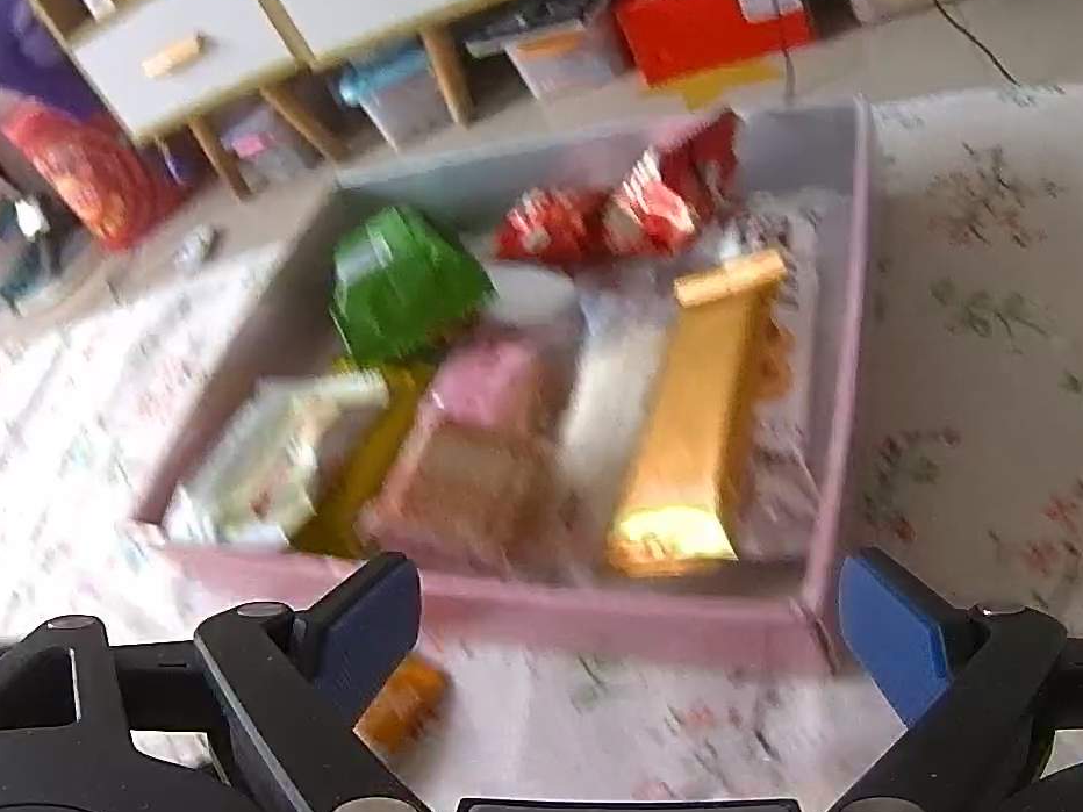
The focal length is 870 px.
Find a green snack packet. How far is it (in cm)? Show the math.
Location: (407, 281)
Edge pixels: (336, 326), (455, 241)
Apparent span = √((455 − 336)² + (326 − 241)²) = 146 px
Actual span ≈ 5.2 cm
Distance from the camera = focal length × actual span / apparent span = 870 × 5.2 / 146 = 31.0 cm
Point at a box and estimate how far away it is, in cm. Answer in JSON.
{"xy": [723, 19], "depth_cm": 97.4}
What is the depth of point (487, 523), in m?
0.228
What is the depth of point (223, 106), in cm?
118.6
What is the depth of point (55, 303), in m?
1.427
